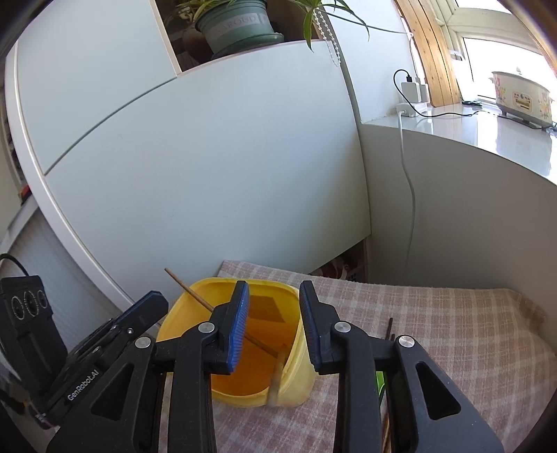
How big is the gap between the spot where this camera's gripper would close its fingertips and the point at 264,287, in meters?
0.062

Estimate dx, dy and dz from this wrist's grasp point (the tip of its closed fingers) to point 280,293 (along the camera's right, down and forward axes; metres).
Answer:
(0.003, 0.018, 0.054)

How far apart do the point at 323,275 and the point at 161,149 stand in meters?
0.538

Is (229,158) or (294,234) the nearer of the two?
(229,158)

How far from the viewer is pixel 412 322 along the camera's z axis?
0.723 ft

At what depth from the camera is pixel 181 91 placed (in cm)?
25.0

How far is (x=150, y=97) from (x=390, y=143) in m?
0.414

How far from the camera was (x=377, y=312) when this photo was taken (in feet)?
0.832

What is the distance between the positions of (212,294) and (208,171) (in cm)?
20.3

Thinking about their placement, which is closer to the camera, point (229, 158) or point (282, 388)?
point (282, 388)

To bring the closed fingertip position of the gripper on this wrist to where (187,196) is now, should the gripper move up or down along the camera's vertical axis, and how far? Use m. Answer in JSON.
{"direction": "up", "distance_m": 0.094}

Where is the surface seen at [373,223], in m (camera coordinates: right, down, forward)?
(0.255, -0.020, 0.520)

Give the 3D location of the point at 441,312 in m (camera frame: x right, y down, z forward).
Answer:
(0.224, 0.108, 0.210)

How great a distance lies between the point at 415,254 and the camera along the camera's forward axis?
0.399m

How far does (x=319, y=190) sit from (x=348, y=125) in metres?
0.150

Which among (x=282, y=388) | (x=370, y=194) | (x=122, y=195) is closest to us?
(x=282, y=388)

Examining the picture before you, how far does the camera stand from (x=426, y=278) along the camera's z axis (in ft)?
1.258

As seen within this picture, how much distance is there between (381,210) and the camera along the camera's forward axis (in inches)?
18.23

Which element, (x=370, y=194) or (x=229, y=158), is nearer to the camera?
(x=229, y=158)

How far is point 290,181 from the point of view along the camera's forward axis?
0.392 metres

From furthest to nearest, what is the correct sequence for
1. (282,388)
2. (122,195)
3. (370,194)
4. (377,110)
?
(370,194)
(377,110)
(122,195)
(282,388)

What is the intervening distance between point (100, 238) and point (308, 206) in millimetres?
412

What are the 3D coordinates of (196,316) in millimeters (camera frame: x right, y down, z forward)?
(-84, 91, 207)

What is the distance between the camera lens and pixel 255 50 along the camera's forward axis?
256 millimetres

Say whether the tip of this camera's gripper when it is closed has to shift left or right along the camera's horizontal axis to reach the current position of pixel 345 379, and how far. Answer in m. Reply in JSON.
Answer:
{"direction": "right", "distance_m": 0.020}

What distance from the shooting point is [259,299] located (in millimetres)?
199

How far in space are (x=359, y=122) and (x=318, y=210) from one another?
21.2 cm
